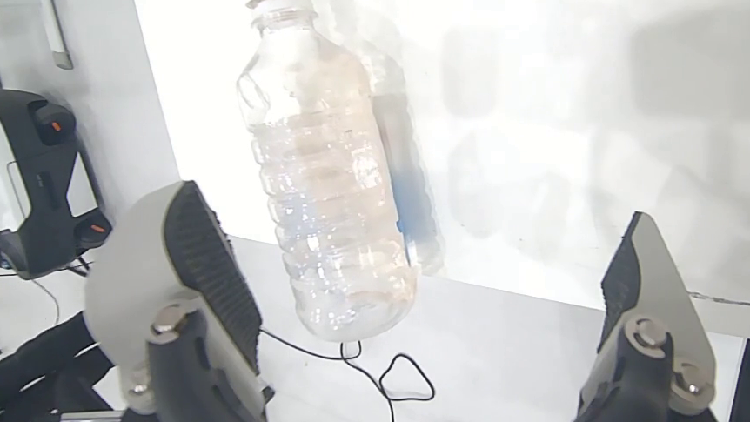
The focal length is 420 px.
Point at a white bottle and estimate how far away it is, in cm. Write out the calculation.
Location: (301, 91)
Edges: (260, 166), (379, 137)
Size in pixels = sqrt((379 - 260)**2 + (166 - 137)**2) = 122 px
True size ~ 5.9 cm
Depth = focal length * true size / size in pixels = 420 * 5.9 / 122 = 20.3 cm
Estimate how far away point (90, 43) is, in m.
1.336
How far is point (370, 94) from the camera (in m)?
0.210
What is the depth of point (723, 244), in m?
0.173
